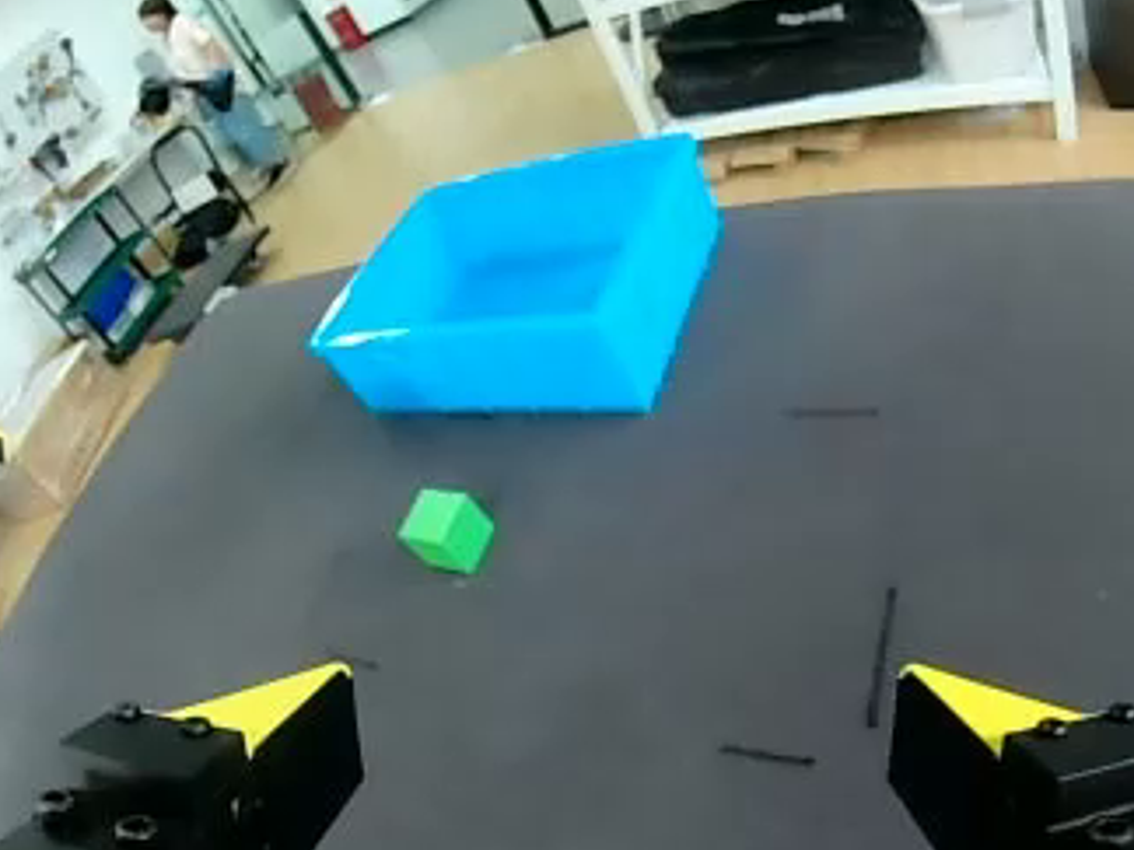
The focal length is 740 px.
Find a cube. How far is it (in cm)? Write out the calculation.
Location: (446, 529)
Endpoints: (410, 509), (489, 554)
Size in the image = √((489 - 410)² + (554 - 509)²) = 91 px
Physical size ≈ 4.7 cm
Distance from the camera = focal length · physical size / size in the image = 740 · 4.7 / 91 = 38.2 cm
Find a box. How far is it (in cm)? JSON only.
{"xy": [488, 358], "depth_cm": 38.9}
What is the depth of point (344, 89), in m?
3.835
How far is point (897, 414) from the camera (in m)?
0.329
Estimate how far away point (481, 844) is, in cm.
26.3
